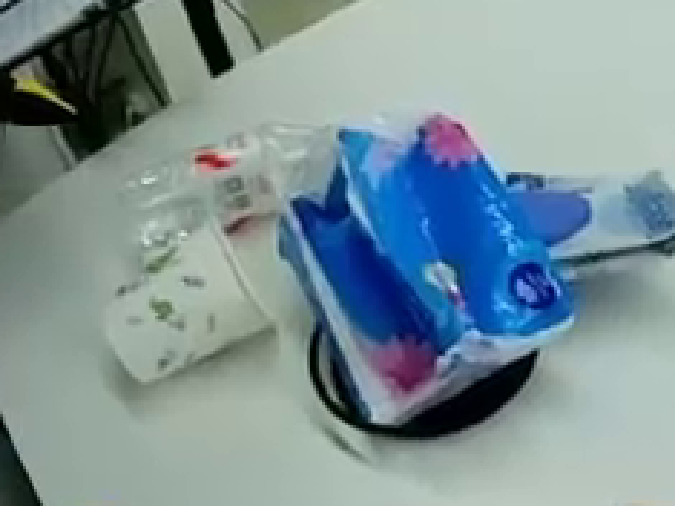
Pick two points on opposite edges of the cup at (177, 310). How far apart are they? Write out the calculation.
Physical span ≈ 6.0 cm
Edges: (150, 258), (203, 357)
Span in pixels = √((203 − 150)² + (357 − 258)²) = 112 px
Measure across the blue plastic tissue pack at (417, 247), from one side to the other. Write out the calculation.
Physical span ≈ 11.1 cm
Edges: (310, 306), (512, 197)
Span in pixels = √((512 − 310)² + (306 − 197)²) = 230 px
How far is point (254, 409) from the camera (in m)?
0.30
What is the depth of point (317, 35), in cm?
69.2
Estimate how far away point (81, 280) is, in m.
0.42
